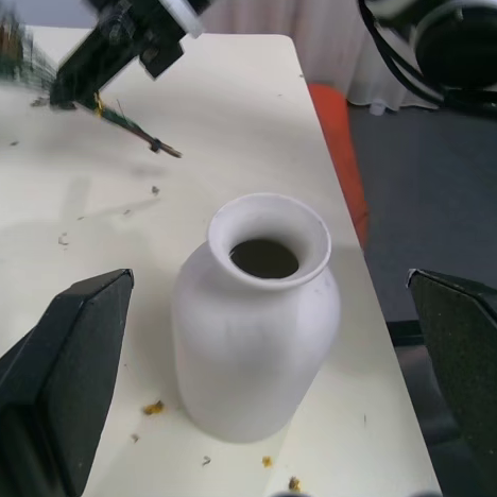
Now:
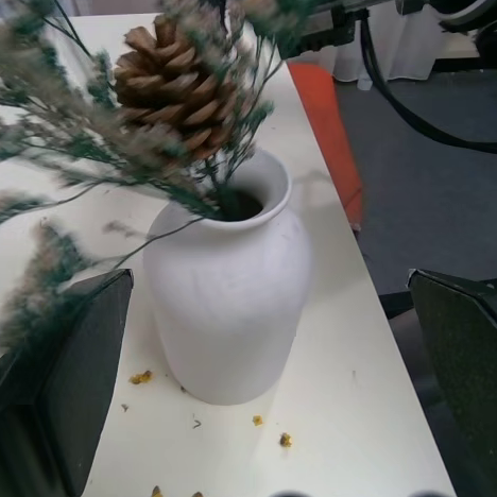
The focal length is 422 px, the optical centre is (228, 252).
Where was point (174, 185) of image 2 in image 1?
moved
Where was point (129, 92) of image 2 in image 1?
moved
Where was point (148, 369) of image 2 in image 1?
[160, 399]
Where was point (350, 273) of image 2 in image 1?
[365, 315]
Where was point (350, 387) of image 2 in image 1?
[360, 433]
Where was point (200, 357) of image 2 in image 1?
[219, 399]
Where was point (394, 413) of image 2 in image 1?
[402, 464]
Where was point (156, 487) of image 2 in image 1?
out of view
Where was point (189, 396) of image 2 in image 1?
[200, 431]
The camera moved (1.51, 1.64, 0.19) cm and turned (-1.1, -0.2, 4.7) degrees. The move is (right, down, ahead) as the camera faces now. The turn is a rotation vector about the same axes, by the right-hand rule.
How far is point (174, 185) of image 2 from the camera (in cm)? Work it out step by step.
In image 1: it moved, so can't triangulate
Estimated depth ≈ 12.9 cm
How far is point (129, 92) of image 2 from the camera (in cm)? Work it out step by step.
In image 1: it moved, so can't triangulate
Estimated depth ≈ 11.6 cm
